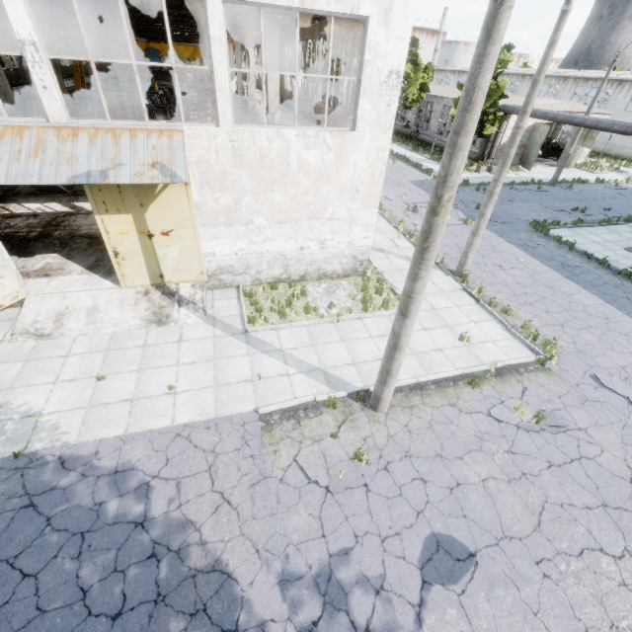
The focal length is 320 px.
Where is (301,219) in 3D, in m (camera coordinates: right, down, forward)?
(-0.51, -3.42, 11.23)

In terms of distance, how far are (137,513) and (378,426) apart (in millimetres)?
5399

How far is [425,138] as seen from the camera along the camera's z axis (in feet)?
120

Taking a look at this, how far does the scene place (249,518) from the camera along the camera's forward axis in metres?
6.10

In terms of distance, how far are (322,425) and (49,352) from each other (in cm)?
808

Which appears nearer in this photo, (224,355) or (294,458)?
(294,458)

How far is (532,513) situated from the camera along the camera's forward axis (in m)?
6.50

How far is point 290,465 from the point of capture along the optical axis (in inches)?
274

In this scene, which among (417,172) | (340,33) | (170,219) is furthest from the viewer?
(417,172)

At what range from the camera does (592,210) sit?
22.7 metres

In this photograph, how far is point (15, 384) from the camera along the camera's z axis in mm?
8148

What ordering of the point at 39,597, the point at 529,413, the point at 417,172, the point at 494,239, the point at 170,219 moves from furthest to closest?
the point at 417,172 → the point at 494,239 → the point at 170,219 → the point at 529,413 → the point at 39,597

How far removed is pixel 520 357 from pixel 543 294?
191 inches

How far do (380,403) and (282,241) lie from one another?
6.73 m

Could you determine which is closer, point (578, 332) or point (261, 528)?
point (261, 528)

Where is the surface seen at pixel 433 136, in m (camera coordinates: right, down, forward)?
(13.68, -20.95, 36.94)

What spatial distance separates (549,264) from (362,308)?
10.9 meters

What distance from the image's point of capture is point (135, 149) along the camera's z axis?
811 centimetres

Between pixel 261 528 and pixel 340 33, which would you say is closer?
pixel 261 528

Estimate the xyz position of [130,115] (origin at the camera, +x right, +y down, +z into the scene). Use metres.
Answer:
(-17.69, -19.20, 30.19)

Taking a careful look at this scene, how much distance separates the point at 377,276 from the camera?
43.2 ft

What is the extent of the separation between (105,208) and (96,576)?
29.4 feet

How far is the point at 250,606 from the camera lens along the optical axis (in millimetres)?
5121
